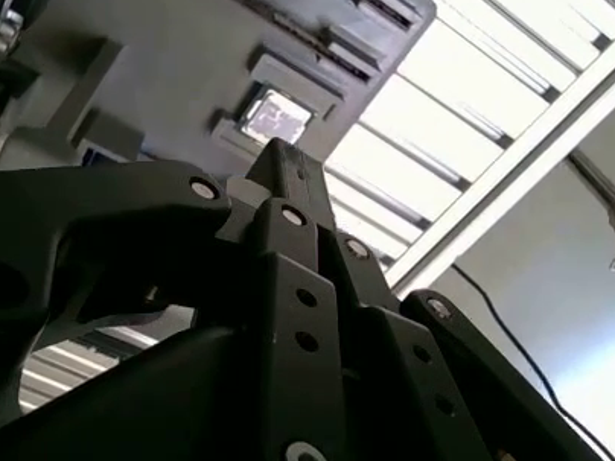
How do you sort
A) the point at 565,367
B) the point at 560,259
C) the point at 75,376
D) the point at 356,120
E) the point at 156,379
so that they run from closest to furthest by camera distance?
the point at 156,379 → the point at 356,120 → the point at 75,376 → the point at 560,259 → the point at 565,367

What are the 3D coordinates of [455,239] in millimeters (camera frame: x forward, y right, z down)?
(442, 106, 6)

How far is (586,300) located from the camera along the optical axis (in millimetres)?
1578

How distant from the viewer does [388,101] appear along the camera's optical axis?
1.226ft

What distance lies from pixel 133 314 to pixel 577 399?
1944mm

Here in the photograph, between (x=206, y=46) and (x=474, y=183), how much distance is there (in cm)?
20.1

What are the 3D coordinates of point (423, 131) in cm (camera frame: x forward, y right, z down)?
(38.9, 7.4, -6.4)

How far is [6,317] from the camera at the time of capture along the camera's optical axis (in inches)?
2.58

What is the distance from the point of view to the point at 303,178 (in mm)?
147

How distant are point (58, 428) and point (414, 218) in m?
0.38

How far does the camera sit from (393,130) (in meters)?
0.39

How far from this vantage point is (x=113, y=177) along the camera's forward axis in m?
0.10

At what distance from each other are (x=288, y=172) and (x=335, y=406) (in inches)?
3.11

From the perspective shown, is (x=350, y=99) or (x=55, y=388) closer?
(x=350, y=99)

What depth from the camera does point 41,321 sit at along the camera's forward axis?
69 millimetres

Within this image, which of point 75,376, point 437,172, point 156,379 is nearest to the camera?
point 156,379

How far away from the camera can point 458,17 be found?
348 mm

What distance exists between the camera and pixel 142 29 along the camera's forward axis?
32.9cm

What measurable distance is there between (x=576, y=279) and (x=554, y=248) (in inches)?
4.98

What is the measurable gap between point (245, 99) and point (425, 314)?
26.7cm

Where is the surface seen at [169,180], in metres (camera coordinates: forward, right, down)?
(0.107, -0.025, -0.009)

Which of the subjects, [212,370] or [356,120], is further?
[356,120]

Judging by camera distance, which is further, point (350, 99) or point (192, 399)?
point (350, 99)
